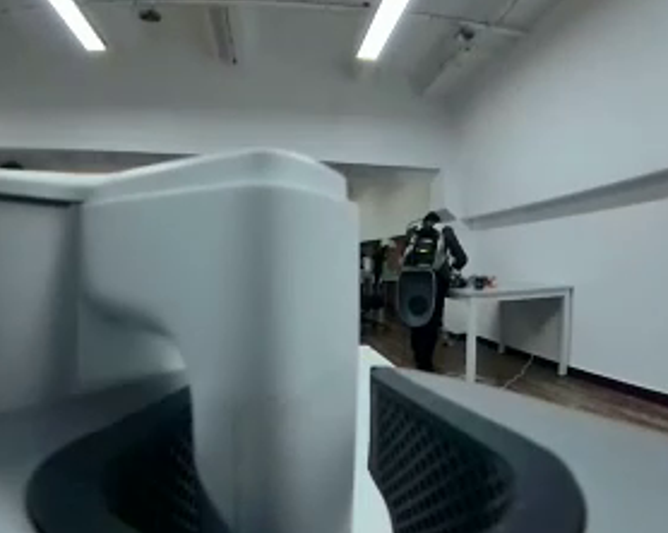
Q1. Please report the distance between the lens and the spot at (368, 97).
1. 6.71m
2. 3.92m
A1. 2

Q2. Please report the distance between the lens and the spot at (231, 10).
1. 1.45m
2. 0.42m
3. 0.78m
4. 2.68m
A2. 4

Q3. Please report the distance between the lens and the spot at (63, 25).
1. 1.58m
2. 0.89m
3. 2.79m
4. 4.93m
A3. 3

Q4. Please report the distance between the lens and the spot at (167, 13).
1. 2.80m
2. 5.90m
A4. 1

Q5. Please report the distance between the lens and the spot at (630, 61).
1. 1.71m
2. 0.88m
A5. 1

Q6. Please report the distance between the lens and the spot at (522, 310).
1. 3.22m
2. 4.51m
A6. 1

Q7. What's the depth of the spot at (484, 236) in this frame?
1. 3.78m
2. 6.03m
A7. 1

